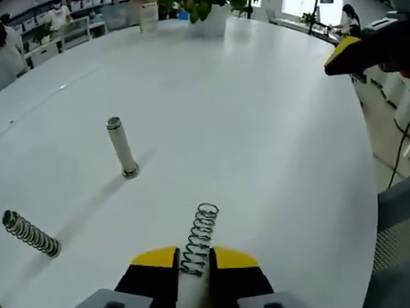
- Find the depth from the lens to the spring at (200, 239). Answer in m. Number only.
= 0.129
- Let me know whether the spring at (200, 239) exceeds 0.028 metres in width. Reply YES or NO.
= NO.
